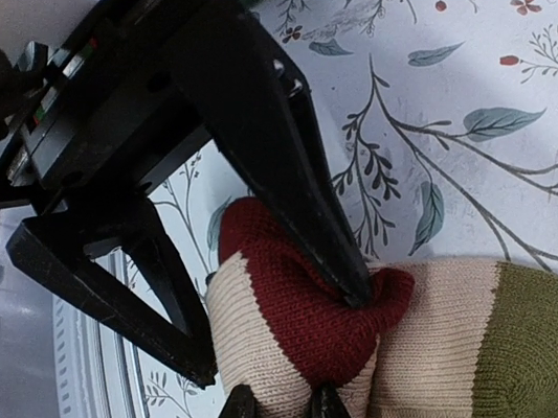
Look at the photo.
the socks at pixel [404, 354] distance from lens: 0.09 meters
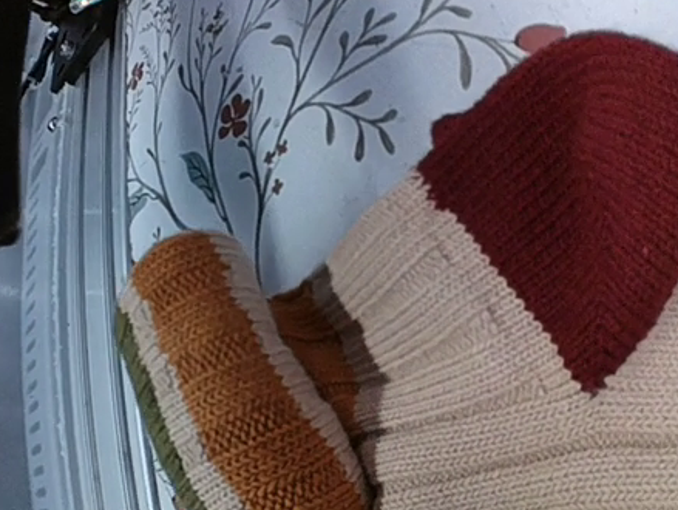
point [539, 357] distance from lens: 0.07 meters
